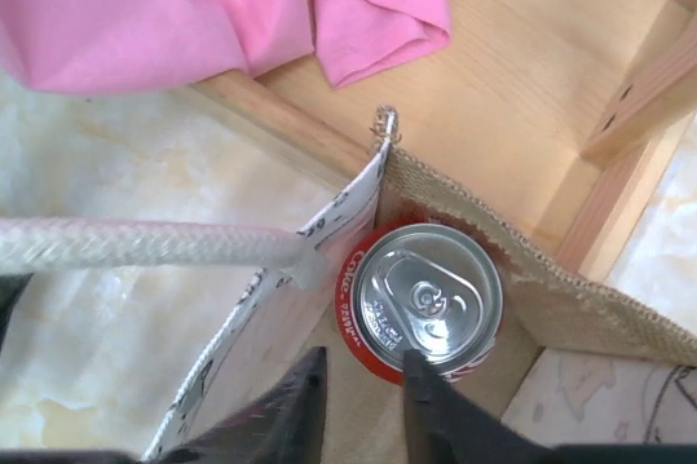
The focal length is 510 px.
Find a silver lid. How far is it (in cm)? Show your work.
Position in the image: (428, 290)
Edge pixels: (357, 297), (501, 297)
Size in pixels = 501 - 357 = 144 px
Real size ≈ 5.2 cm
Depth = focal length · real size / size in pixels = 510 · 5.2 / 144 = 18.4 cm
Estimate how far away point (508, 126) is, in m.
0.304
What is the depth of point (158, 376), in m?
0.282
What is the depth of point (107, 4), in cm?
21.0
